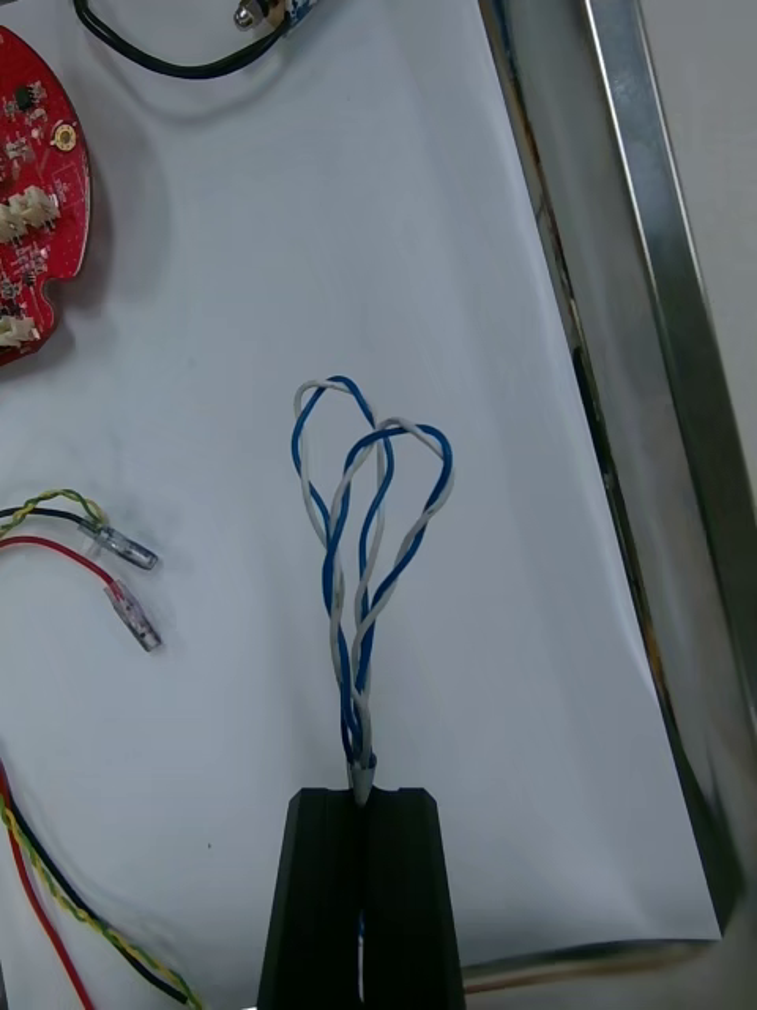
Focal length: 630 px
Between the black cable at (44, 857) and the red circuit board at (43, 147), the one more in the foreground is the red circuit board.
